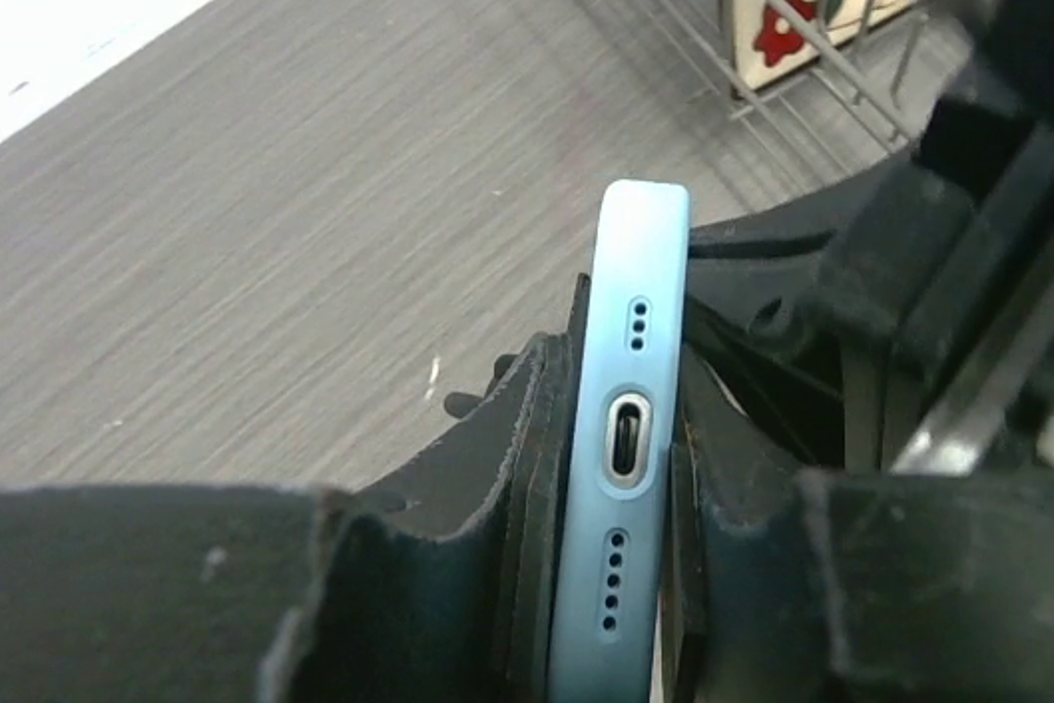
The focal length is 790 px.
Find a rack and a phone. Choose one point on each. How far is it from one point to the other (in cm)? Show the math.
Rack: at (841, 102), depth ≈ 44.9 cm
Phone: at (624, 427), depth ≈ 9.2 cm
Gap across the image ≈ 16.7 cm
Depth gap = 44.9 − 9.2 = 35.7 cm
Distance = √(gap across the image² + depth gap²) = √(16.7² + 35.7²) = 39.4 cm
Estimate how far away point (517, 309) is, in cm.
42.5
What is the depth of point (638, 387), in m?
0.093
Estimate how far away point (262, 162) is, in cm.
48.0
